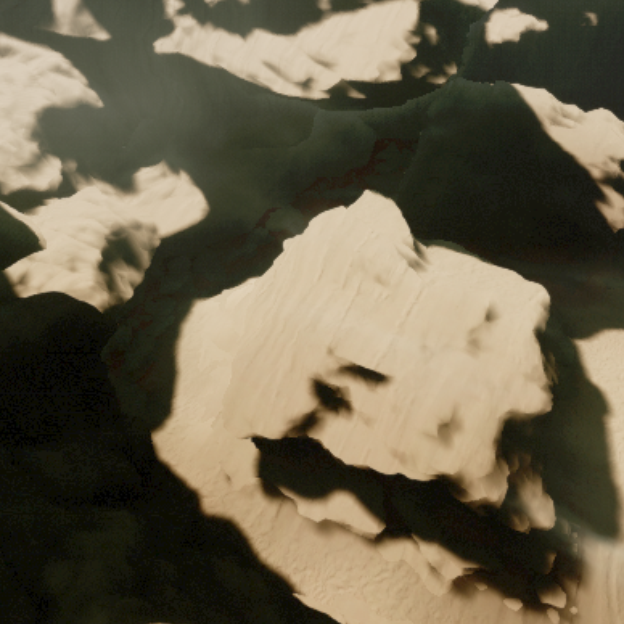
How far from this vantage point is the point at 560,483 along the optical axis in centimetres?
2510

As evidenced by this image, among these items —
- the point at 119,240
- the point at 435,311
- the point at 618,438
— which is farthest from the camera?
the point at 119,240

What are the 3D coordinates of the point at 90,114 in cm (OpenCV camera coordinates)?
(-1667, -1460, 3825)

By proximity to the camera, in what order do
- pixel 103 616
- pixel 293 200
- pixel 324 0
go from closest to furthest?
pixel 103 616 < pixel 324 0 < pixel 293 200

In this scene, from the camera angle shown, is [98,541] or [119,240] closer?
[98,541]

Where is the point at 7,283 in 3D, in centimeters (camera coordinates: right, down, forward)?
(-1632, -145, 2630)

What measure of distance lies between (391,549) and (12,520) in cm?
1573

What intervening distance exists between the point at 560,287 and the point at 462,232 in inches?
340

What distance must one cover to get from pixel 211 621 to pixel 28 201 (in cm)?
2857

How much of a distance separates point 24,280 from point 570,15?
61.2 metres

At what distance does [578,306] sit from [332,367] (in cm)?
2097

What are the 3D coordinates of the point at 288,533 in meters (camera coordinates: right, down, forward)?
(-1.13, 10.22, 23.00)

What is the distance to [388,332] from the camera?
25.1 m

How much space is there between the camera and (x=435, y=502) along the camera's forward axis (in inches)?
921

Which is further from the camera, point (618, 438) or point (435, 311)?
point (618, 438)

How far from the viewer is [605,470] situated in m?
26.4

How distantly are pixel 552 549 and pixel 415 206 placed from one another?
28.3 metres

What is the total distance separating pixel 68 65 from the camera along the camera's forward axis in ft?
127

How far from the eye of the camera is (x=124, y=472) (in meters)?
17.2

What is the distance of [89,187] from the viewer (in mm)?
35004

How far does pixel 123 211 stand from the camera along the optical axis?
34.4 m

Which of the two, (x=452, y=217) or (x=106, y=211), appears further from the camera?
(x=452, y=217)

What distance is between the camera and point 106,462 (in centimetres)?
1706
